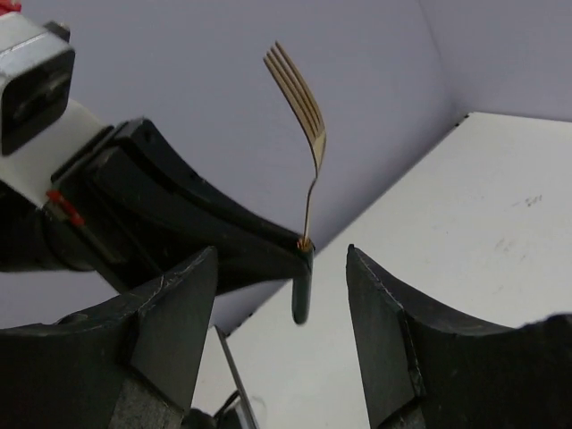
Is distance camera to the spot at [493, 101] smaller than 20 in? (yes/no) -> no
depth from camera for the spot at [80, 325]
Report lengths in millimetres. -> 69 mm
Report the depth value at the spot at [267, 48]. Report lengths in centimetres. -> 58.6 cm
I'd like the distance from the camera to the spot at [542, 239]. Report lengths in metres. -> 0.463 m
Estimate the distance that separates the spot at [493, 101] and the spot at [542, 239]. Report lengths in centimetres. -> 34.6 cm
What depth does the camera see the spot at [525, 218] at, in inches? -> 19.6 in
